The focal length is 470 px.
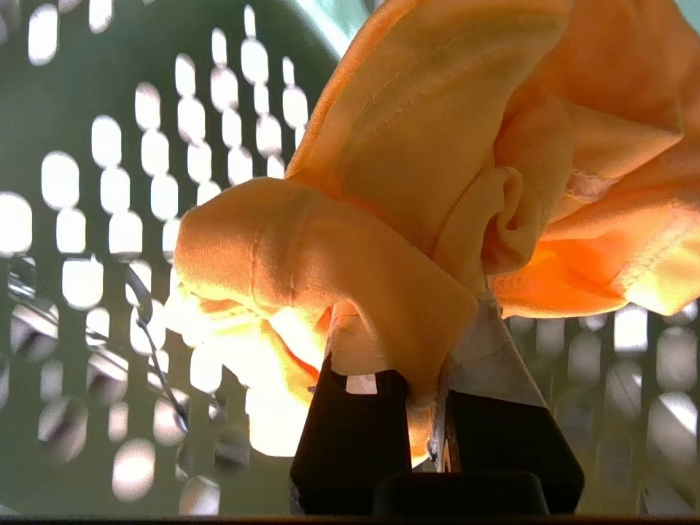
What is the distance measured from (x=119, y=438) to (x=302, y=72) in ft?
0.84

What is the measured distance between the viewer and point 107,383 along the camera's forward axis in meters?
0.25

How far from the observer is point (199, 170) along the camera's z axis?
11.46 inches

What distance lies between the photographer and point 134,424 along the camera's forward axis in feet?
0.84

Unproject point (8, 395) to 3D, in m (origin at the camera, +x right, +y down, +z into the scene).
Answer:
(-0.161, 0.063, 0.229)

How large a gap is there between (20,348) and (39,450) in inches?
1.98

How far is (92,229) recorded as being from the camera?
0.25 m

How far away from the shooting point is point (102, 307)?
253 mm

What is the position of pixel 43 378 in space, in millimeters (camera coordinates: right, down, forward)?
(-150, 57, 237)

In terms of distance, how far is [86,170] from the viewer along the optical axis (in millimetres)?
245

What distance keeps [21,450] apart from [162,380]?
68 mm

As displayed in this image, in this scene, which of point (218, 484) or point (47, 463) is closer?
point (47, 463)

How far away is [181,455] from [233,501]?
41mm

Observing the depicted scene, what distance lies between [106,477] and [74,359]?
6.3 cm

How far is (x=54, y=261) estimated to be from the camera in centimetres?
24.0

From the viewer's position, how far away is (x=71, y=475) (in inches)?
9.40

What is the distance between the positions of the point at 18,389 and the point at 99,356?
36mm

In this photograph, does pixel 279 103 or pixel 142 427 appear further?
pixel 279 103

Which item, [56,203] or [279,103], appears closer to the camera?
[56,203]

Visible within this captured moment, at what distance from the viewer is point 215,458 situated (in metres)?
0.27

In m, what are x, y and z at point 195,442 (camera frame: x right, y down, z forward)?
(-0.087, 0.101, 0.271)

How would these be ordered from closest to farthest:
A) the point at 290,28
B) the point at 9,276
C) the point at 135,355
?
1. the point at 9,276
2. the point at 135,355
3. the point at 290,28

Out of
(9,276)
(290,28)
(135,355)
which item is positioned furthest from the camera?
(290,28)
